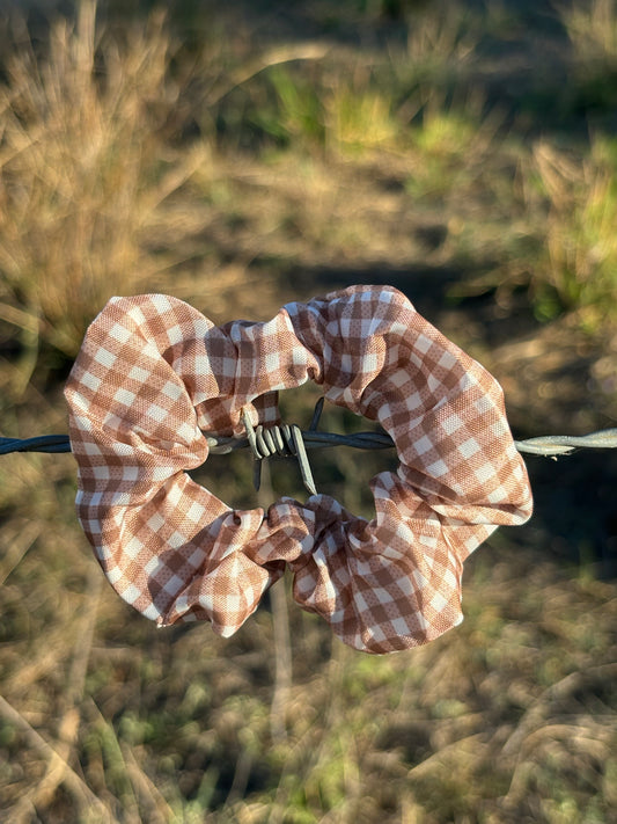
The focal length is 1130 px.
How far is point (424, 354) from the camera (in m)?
0.27
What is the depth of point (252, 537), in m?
0.28
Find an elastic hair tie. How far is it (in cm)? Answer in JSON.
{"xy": [318, 540], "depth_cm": 29.1}
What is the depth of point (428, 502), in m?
0.28
